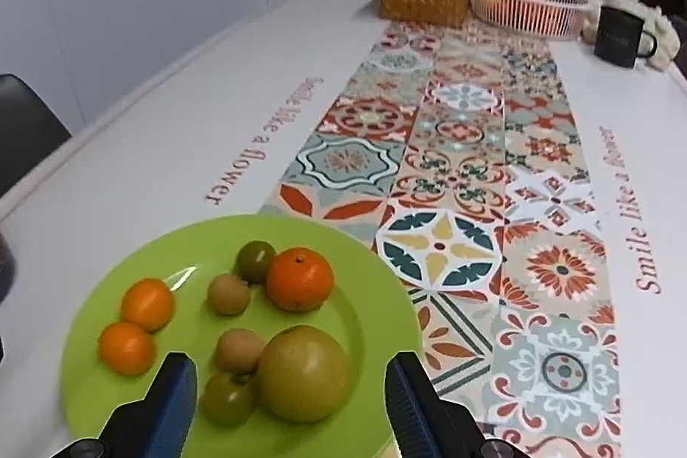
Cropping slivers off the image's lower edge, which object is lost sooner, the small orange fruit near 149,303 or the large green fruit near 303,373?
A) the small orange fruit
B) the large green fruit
B

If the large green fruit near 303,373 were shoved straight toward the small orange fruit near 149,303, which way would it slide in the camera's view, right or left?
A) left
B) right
A

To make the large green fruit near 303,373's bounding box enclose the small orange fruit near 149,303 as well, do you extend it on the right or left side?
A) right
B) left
B

